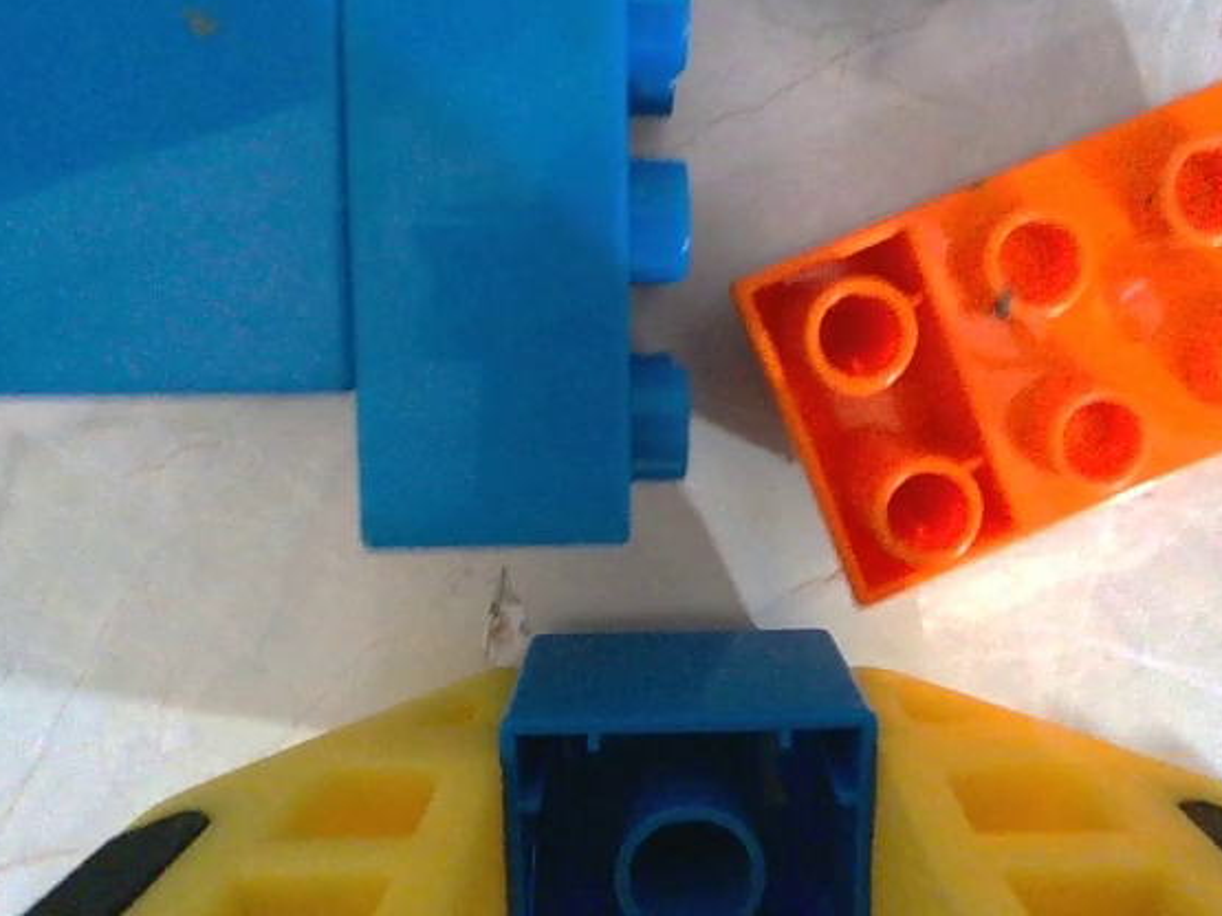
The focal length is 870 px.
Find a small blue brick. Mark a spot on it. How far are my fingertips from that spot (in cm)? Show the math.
Where the fingertips would meet: at (688, 717), depth ≈ 9.3 cm
Small blue brick: at (690, 707), depth ≈ 7.5 cm
Ahead = object depth - fingertip depth = 7.5 - 9.3 = -1.8 cm
Right of the fingertips ≈ 0.0 cm
Down from the fingertips ≈ -0.7 cm
Straight-line distance = sqrt(ahead^2 + right^2 + down^2) = sqrt((-1.8)^2 + 0.0^2 + (-0.7)^2) = 1.9 cm
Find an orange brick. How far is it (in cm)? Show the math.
Pixel: (1068, 377)
Edges: (1061, 151), (1189, 463)
Size in pixels = sqrt((1189 - 1061)^2 + (463 - 151)^2) = 337 px
Real size ≈ 3.0 cm
Depth = focal length * real size / size in pixels = 870 * 3.0 / 337 = 7.7 cm
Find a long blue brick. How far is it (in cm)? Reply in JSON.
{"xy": [492, 192], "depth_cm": 6.0}
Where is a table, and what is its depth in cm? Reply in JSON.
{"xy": [188, 562], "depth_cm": 9.1}
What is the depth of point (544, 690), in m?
0.079
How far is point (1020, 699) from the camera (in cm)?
10.0
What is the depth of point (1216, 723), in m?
0.102
